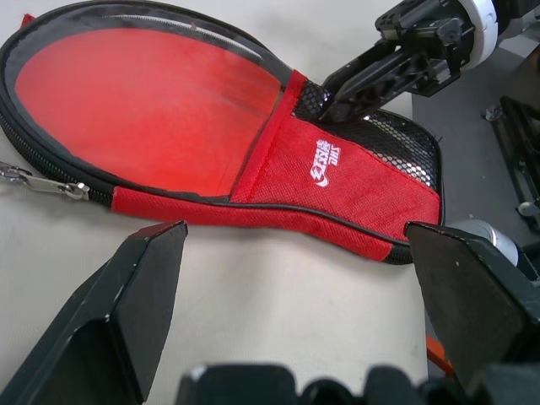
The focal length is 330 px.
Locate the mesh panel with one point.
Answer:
[387, 152]

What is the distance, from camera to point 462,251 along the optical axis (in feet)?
0.246

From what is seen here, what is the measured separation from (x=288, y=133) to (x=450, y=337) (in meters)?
0.150

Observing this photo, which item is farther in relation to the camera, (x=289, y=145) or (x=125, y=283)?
(x=289, y=145)

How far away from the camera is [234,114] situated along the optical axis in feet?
0.707

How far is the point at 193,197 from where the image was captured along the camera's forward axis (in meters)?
0.164

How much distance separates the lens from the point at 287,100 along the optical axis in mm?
223

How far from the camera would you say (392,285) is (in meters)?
0.184

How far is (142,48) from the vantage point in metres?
0.222

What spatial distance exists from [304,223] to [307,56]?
186mm

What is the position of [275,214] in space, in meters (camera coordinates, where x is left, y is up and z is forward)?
(-0.003, -0.005, 0.173)

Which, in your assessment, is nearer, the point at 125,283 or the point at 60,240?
the point at 125,283

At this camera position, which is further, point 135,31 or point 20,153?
point 135,31

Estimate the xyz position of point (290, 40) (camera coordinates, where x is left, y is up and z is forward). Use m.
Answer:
(-0.020, 0.152, 0.305)

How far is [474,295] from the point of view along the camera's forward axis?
7.0 cm

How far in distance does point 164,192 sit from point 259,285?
64 mm

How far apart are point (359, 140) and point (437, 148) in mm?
60

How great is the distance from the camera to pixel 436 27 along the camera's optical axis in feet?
0.593
